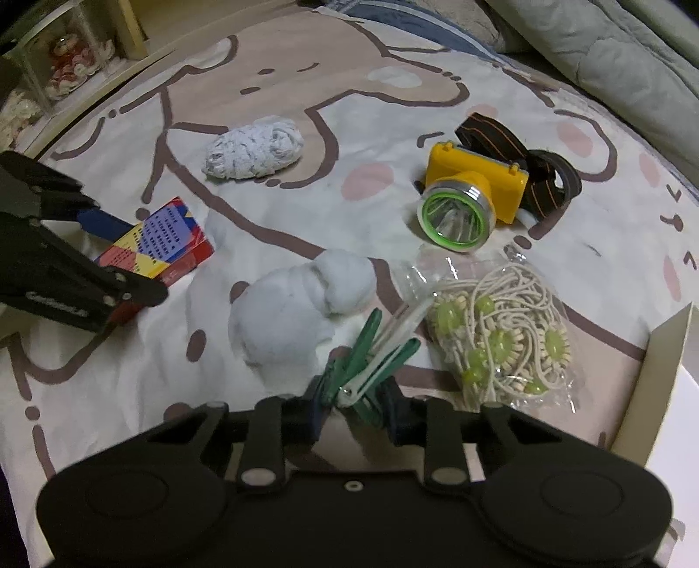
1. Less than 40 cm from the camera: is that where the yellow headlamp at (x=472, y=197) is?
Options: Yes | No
Yes
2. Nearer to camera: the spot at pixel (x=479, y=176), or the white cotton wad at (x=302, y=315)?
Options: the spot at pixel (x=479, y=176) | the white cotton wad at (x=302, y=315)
the white cotton wad at (x=302, y=315)
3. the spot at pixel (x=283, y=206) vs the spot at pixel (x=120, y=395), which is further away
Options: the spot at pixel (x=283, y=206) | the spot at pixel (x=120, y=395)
the spot at pixel (x=283, y=206)
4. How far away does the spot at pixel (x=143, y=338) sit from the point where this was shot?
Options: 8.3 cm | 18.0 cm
18.0 cm
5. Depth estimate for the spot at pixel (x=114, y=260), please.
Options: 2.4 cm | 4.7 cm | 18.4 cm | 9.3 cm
18.4 cm
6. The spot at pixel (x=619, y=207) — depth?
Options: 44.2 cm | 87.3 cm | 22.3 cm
22.3 cm
